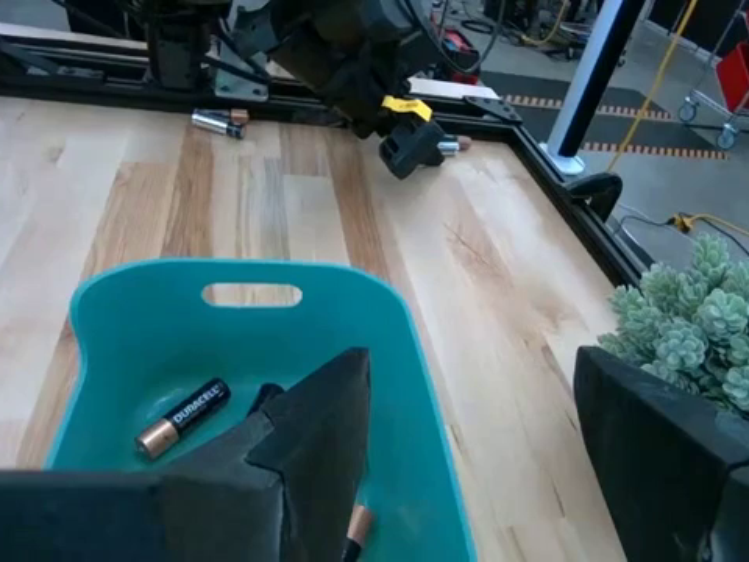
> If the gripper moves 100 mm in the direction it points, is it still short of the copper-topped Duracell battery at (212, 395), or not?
Yep.
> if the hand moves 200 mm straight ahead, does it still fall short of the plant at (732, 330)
Nope.
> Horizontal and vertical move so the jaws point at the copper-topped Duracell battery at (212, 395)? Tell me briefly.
Correction is 118 mm left and 88 mm down.
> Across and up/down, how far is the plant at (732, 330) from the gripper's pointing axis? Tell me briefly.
Shift 121 mm right and 38 mm down.
